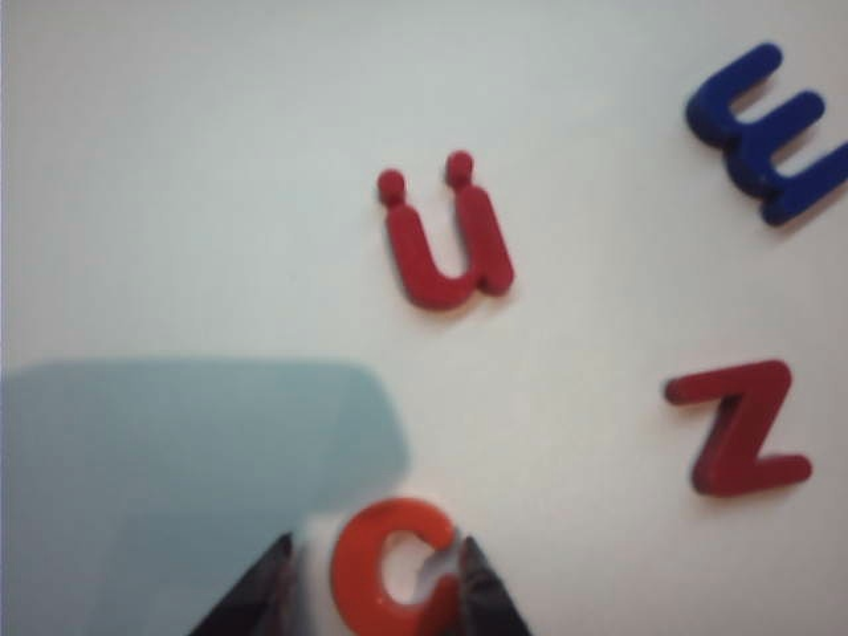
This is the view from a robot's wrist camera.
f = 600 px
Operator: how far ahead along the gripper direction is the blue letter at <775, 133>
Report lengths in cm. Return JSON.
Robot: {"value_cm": 6.1}
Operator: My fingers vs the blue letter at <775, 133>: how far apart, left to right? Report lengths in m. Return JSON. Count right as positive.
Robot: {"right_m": 0.078}
